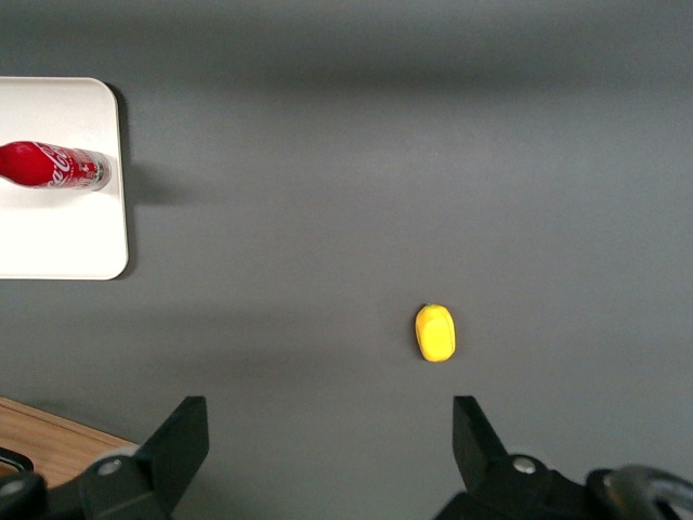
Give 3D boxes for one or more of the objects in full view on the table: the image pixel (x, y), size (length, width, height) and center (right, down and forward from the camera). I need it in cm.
1. yellow object: [434, 323], [7.6, 5.0, 4.4], [11.8, 9.7, 57.0] cm

